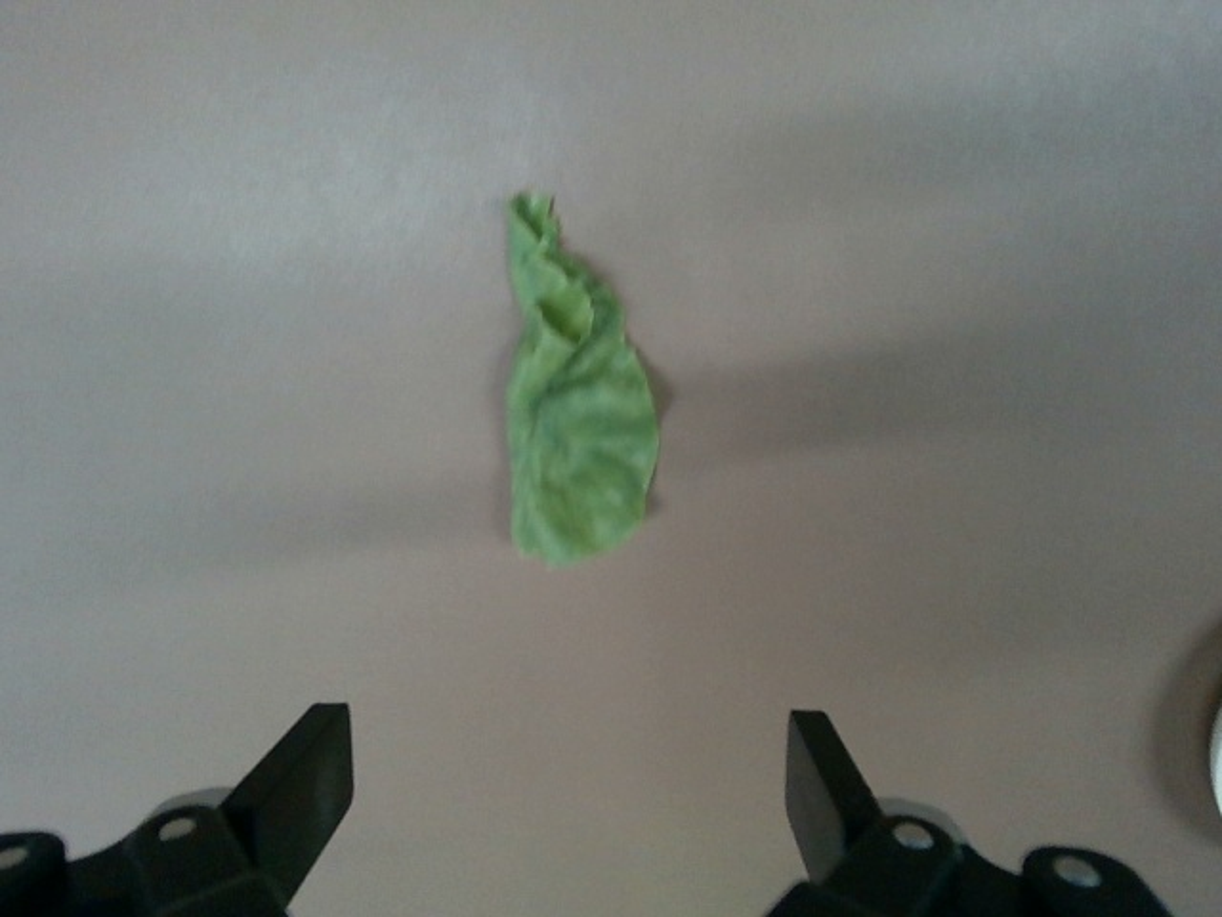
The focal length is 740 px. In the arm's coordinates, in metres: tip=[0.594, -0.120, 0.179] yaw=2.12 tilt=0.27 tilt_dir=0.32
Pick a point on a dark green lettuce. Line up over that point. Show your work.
Dark green lettuce: at (573, 425)
Where the gripper would land: (617, 474)
Gap right in the picture: about -0.018 m
Gap up in the picture: about 0.022 m
Picture right, in the arm's axes = (cos(yaw), sin(yaw)) = (cos(2.12), sin(2.12)) = (-0.522, 0.853)
Picture up, in the arm's axes = (-sin(yaw), cos(yaw)) = (-0.853, -0.522)
Move = gap right * picture right + gap up * picture up = -0.018 * (-0.522, 0.853) + 0.022 * (-0.853, -0.522) = (-0.009, -0.027) m
New position = tip + move = (0.594, -0.120) + (-0.009, -0.027) = (0.585, -0.147) m
Length of the move = sqrt((-0.009)^2 + (-0.027)^2) = 0.028 m
Lined up to begin with (within 0.02 m)? 0.028 >= 0.02, so no
